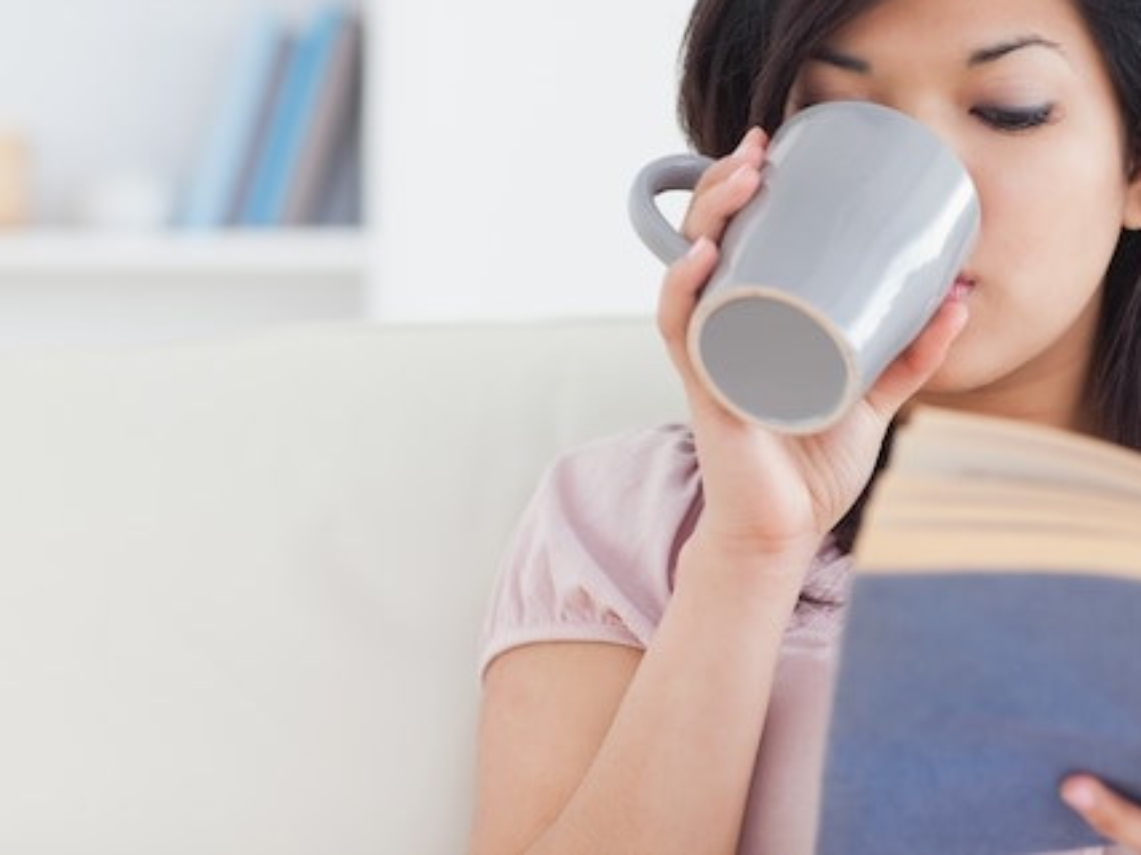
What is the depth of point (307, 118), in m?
3.373
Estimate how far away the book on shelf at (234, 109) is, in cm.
337.1
